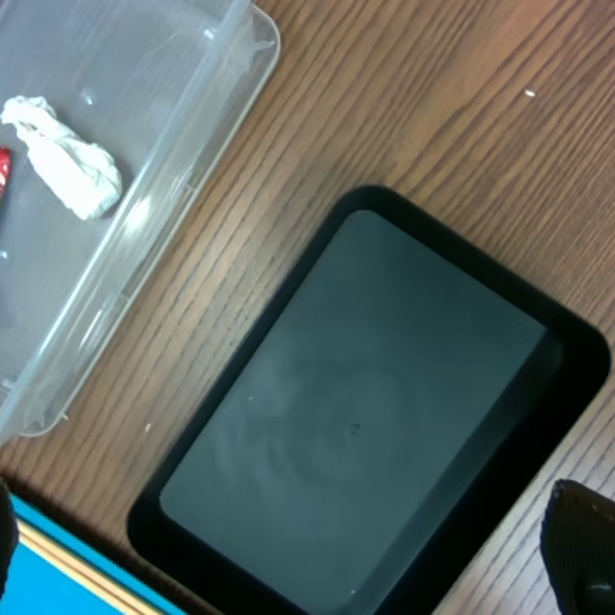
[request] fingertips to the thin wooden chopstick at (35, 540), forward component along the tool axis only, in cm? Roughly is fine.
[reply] 21 cm or so.
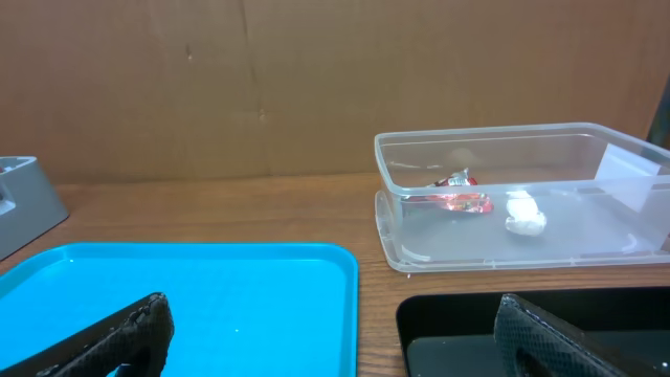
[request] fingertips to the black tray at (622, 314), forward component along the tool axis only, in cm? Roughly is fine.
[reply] 15 cm or so.
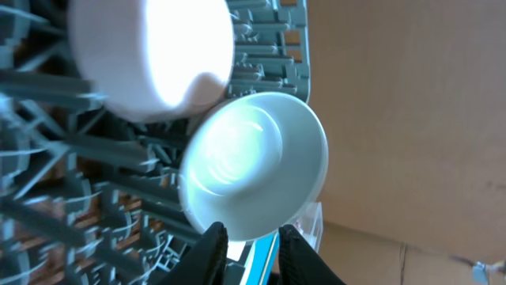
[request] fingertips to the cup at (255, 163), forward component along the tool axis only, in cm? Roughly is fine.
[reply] 12 cm or so.
